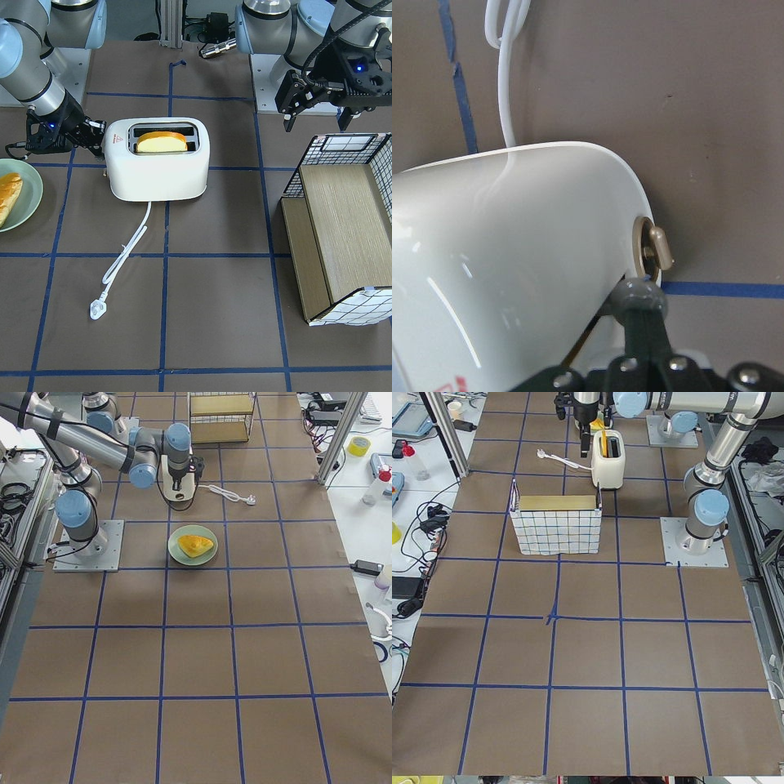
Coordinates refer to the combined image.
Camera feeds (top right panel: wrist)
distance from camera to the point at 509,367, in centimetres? About 11.8 cm from the camera.
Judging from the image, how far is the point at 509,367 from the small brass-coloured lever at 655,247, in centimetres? roughly 11.3 cm
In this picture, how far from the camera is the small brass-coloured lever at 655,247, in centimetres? 21.0 cm, roughly.
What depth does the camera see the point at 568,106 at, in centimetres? 25.7 cm or so.
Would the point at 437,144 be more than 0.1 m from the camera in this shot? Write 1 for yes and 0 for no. 1
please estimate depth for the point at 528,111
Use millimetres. The camera is 269 mm from the point at 528,111.
